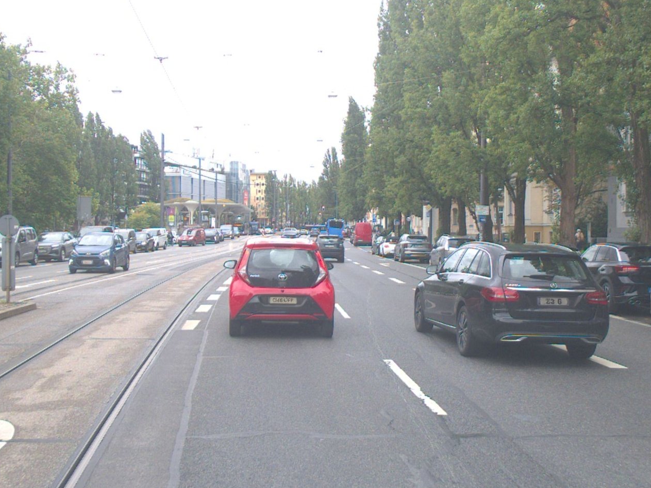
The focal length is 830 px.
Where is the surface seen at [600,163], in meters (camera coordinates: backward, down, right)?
(-37.46, -3.47, 12.43)

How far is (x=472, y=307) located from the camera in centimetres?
1091

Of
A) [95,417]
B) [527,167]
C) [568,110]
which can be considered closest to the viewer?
[95,417]

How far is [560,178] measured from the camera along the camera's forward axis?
3816 centimetres

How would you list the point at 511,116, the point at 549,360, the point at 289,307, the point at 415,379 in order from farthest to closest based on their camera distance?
the point at 511,116
the point at 289,307
the point at 549,360
the point at 415,379

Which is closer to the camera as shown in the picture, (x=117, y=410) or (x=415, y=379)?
(x=117, y=410)

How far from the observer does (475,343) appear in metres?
10.4

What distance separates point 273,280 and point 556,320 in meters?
4.12

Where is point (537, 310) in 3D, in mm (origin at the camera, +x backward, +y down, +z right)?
(-9745, 747, 2484)

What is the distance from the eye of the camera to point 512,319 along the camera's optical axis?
32.2ft

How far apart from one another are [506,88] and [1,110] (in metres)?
36.0

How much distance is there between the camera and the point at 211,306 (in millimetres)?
17697

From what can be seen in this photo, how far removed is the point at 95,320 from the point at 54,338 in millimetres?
2786

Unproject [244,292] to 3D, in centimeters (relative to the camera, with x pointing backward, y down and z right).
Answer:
(-1196, 66, -116)

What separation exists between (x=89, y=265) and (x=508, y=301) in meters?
24.5

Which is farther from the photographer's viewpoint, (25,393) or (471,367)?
(471,367)

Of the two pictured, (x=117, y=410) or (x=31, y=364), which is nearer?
(x=117, y=410)

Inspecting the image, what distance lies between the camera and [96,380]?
8741 millimetres

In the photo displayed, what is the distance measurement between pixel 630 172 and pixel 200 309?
745 inches

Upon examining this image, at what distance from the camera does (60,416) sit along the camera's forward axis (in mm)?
6998

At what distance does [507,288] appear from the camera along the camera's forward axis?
9.83 m

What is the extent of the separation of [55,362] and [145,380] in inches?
70.3

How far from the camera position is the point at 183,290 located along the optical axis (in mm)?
22266
